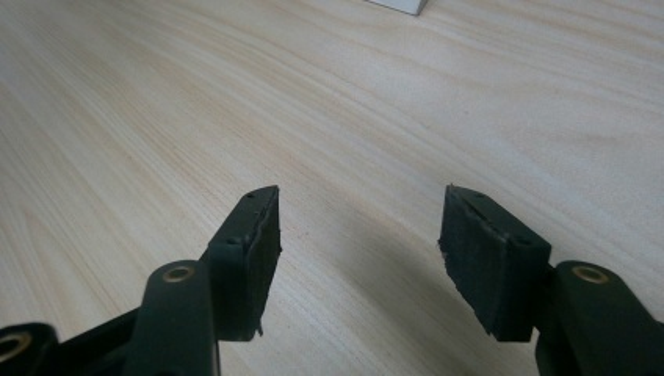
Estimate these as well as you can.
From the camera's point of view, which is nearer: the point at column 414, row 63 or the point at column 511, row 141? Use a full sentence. When the point at column 414, row 63 and the point at column 511, row 141 are compared by distance to the camera, the closer is the point at column 511, row 141.
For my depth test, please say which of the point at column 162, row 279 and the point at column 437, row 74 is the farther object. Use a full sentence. Of the point at column 162, row 279 and the point at column 437, row 74, the one with the larger depth is the point at column 437, row 74.
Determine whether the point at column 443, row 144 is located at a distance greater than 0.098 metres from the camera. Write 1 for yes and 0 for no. 1
